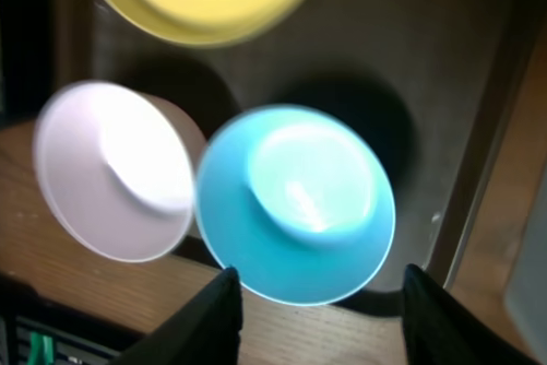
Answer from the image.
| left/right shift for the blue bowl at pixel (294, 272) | 1.3 cm to the left |
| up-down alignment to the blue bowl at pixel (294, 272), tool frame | 7.9 cm down |
